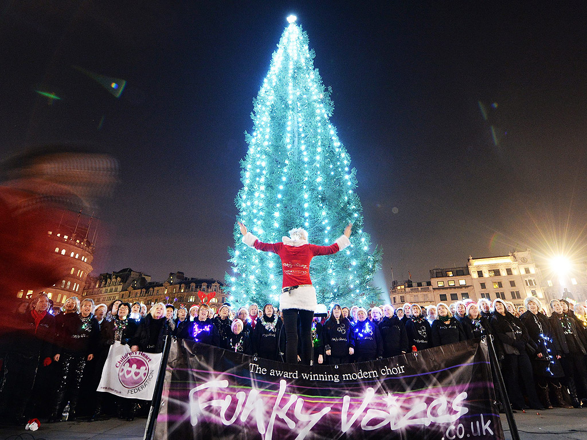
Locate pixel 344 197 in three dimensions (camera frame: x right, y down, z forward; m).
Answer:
(2.11, -0.93, 12.30)

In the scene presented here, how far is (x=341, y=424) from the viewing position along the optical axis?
2.89 meters

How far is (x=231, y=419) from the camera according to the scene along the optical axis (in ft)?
9.11

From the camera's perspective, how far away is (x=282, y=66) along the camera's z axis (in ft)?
49.5

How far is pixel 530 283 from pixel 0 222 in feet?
256

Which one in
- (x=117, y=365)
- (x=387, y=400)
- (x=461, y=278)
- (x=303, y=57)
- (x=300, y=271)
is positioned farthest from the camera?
(x=461, y=278)

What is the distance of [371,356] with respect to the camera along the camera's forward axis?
22.7 ft

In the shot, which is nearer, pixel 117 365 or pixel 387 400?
pixel 387 400

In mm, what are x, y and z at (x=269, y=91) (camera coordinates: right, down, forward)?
(-1178, -6374, 14852)

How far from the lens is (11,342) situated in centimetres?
552

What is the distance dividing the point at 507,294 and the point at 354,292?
64.6m

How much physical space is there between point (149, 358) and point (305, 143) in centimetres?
977

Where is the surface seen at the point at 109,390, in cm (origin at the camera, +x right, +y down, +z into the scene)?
(-352, 326, 574)

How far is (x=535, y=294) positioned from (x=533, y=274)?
5947 millimetres

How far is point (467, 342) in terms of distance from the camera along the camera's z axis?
130 inches

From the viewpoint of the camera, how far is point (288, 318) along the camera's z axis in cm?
460

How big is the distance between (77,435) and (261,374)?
321 centimetres

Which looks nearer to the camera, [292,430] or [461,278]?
[292,430]

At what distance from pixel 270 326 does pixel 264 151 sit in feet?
27.2

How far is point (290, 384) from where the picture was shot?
3002 mm

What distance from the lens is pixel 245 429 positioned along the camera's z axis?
276 centimetres

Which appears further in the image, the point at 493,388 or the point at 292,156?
the point at 292,156

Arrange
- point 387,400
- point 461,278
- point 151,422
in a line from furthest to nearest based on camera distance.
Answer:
1. point 461,278
2. point 387,400
3. point 151,422
